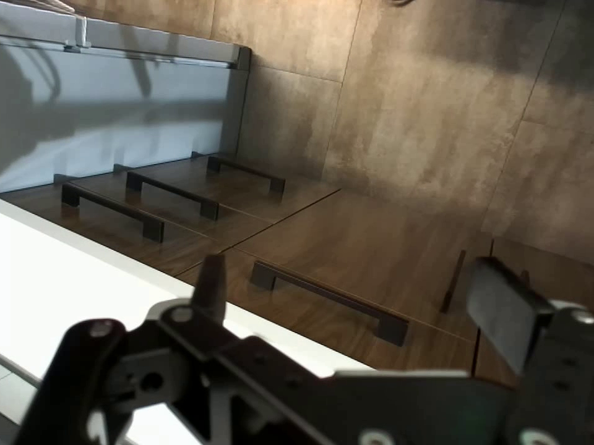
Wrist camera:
Is the surface at <300, 243> set back farther from the camera than the surface at <419, 140>? True or false? Answer: False
Is the surface at <150, 104> set back farther from the camera than the surface at <142, 178>? True or false? Answer: True
Is the surface at <484, 205> set back farther from the camera than the surface at <170, 347>? True or false? Answer: True
In this image, is the surface at <563, 105> over 200 centimetres away from the camera? True or false? Answer: False
Any idea how far the surface at <170, 347> is from the surface at <142, 178>, in centimeters? Answer: 83.4
Judging from the image, how far is the surface at <563, 105> from the surface at <484, 205>, in centimeters? Answer: 28.0
